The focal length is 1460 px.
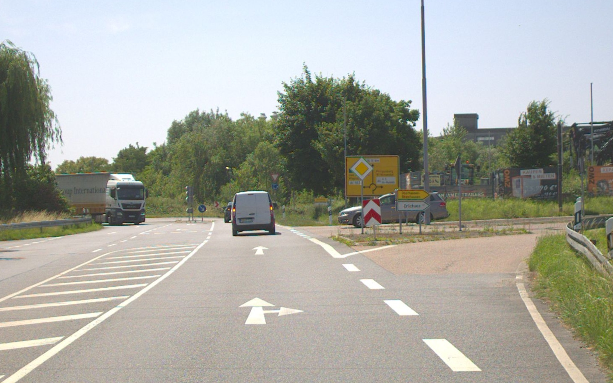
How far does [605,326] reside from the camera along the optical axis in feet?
47.5

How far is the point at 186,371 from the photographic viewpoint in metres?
12.9

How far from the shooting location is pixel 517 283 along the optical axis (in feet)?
80.6

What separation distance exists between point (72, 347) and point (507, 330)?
4906 mm

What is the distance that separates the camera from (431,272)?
92.4 ft

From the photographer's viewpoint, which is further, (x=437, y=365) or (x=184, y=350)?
(x=184, y=350)

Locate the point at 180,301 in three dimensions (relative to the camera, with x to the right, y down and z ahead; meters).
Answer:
(-1.87, 1.62, 21.54)

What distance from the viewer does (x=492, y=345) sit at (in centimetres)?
1487

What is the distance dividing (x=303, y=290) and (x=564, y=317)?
7012mm

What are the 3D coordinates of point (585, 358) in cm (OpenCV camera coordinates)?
(265, 157, 1382)

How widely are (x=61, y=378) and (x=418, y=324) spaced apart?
5.92 metres

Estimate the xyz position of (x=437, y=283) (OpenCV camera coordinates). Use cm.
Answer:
(224, 157, 2502)

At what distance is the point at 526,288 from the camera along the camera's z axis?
76.3 ft

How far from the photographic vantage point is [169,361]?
44.9ft

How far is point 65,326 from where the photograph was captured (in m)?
17.6

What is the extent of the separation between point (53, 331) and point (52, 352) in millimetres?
2378

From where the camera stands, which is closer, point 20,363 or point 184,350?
point 20,363

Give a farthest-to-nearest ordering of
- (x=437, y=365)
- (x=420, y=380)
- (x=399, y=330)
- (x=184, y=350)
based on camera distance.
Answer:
(x=399, y=330) > (x=184, y=350) > (x=437, y=365) > (x=420, y=380)

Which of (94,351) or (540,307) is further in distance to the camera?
(540,307)

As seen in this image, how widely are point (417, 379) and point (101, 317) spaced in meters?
7.78

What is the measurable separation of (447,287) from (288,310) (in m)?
5.26

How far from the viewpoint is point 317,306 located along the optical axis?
798 inches

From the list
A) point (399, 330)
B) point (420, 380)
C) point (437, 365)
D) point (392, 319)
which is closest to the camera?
point (420, 380)
